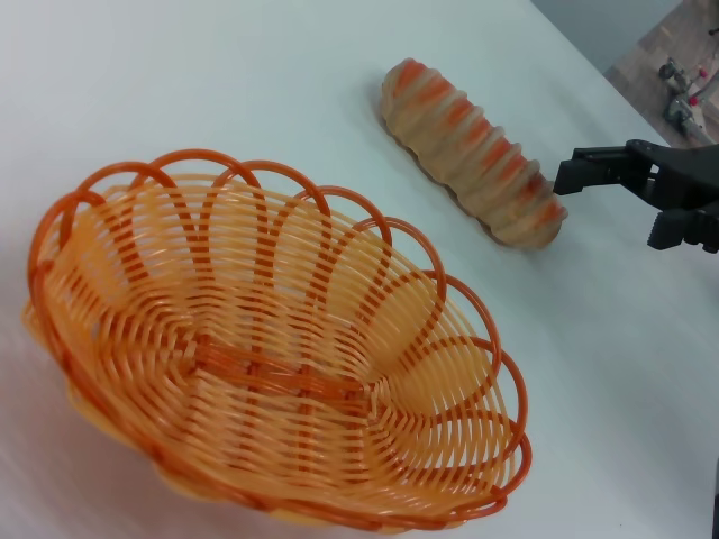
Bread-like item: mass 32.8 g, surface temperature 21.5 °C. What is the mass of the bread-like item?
32.8 g
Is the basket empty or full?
Empty
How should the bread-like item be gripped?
Gently, across its narrow middle
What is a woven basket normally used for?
It is used for holding or serving things such as bread or fruit.
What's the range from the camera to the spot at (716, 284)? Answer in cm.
56.5 centimetres.
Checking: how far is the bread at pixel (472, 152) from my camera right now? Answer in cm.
38.3 centimetres.
